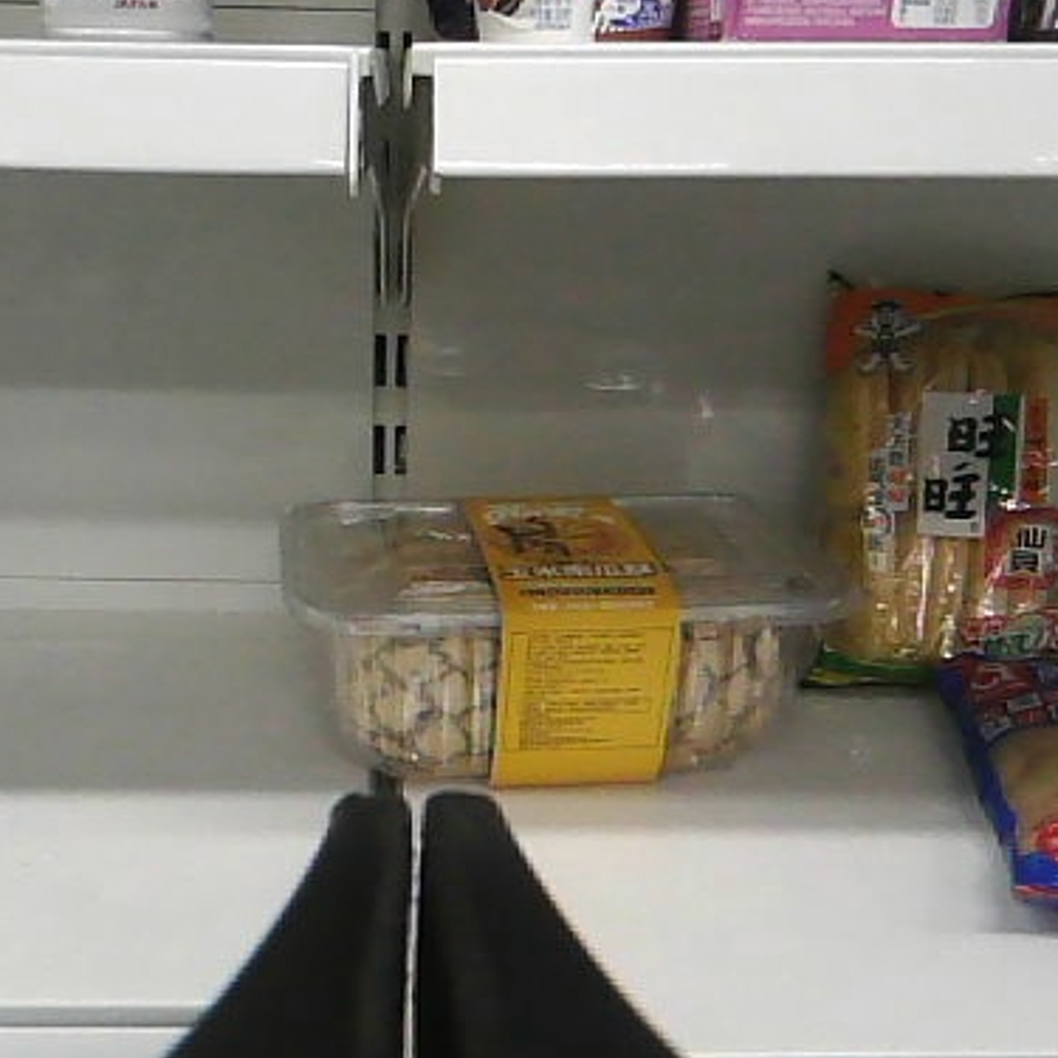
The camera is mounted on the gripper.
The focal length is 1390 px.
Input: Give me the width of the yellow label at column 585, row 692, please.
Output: 7.1 centimeters or so.
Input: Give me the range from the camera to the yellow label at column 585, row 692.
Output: About 56.5 centimeters.
